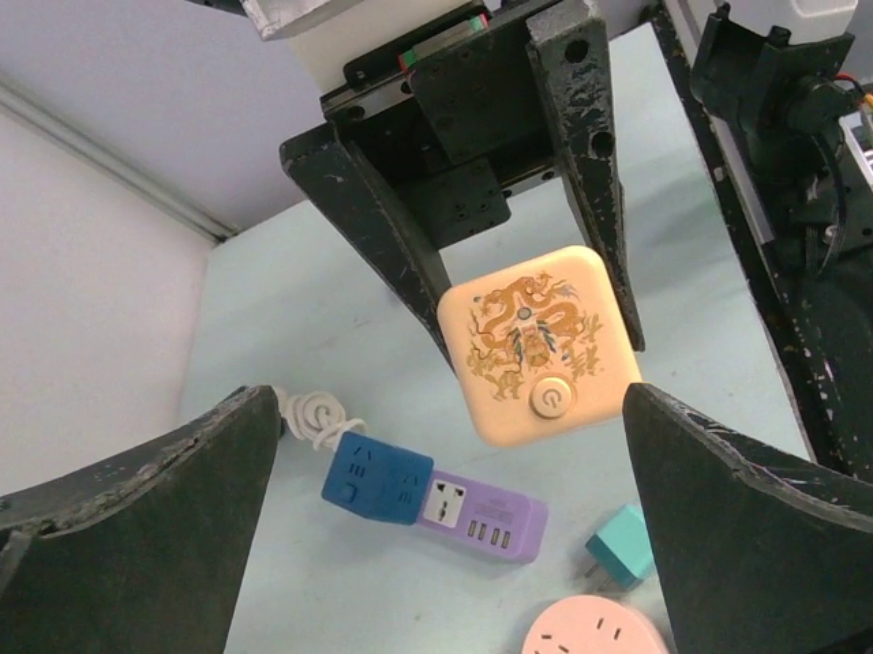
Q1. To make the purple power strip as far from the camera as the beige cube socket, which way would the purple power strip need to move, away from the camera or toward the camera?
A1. toward the camera

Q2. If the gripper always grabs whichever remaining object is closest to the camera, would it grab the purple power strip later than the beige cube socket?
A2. yes

